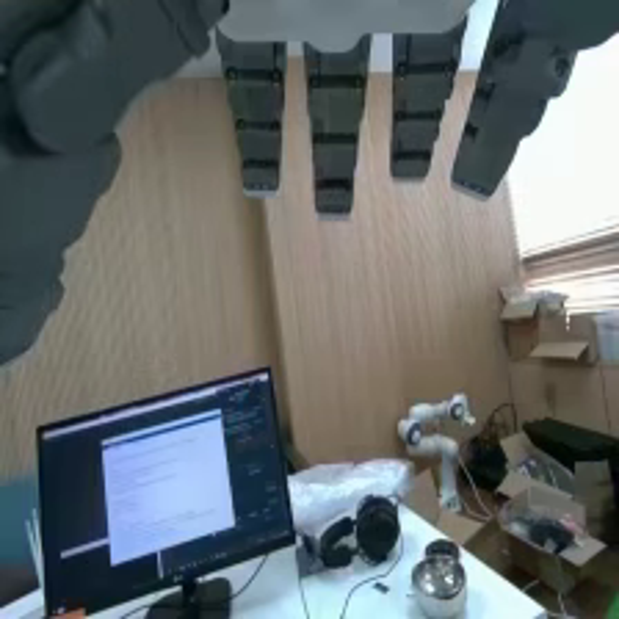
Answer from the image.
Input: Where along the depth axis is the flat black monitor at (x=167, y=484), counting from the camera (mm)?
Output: 881
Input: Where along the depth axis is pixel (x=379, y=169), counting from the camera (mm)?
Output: 2959
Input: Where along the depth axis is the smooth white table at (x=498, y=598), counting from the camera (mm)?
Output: 745
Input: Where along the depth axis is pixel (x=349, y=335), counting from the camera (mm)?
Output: 2713
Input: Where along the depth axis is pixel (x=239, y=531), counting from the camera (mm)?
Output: 887
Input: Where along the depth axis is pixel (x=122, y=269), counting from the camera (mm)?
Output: 2445
